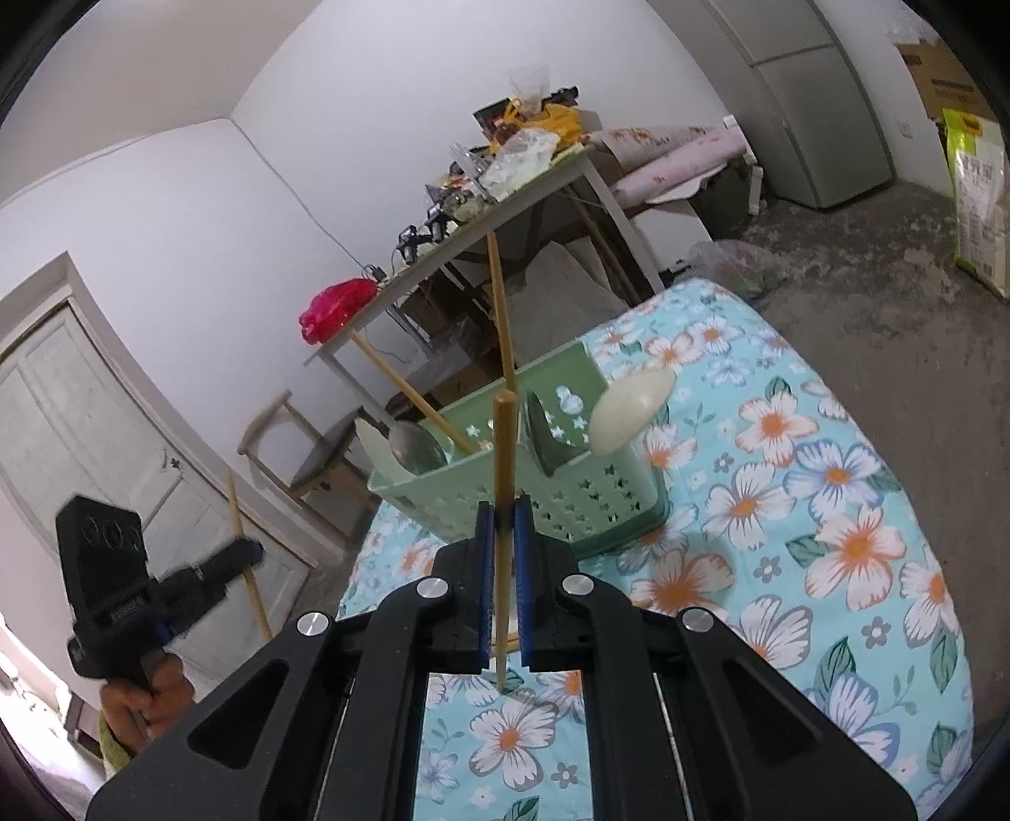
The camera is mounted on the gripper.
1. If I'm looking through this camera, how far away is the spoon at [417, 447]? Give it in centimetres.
25.2 centimetres
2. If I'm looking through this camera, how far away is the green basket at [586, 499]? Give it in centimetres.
25.2 centimetres
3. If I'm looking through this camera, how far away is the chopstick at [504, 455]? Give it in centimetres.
10.9 centimetres
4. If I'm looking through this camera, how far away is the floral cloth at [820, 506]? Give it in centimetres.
18.0 centimetres
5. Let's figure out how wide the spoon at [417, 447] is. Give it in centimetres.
3.0 centimetres
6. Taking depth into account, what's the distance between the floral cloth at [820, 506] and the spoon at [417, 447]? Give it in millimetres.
270 millimetres
